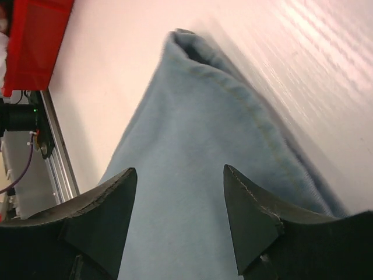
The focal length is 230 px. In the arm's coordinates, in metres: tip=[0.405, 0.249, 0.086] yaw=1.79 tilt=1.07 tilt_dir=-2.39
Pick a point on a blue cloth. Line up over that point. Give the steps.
Blue cloth: at (198, 134)
Going straight down, the gripper lands at: (225, 163)
Gap right in the picture ≈ -0.026 m
Gap up in the picture ≈ 0.024 m
Picture right, in the arm's axes = (cos(yaw), sin(yaw)) = (cos(1.79), sin(1.79)) = (-0.217, 0.976)
Picture up, in the arm's axes = (-sin(yaw), cos(yaw)) = (-0.976, -0.217)
Move = gap right · picture right + gap up · picture up = -0.026 · (-0.217, 0.976) + 0.024 · (-0.976, -0.217) = (-0.018, -0.031) m
Target = tip + move = (0.405, 0.249) + (-0.018, -0.031) = (0.387, 0.218) m
Distance to move = √((-0.018)² + (-0.031)²) = 0.036 m
Lined up to begin with (within 0.02 m)? 0.036 ≥ 0.02, so no
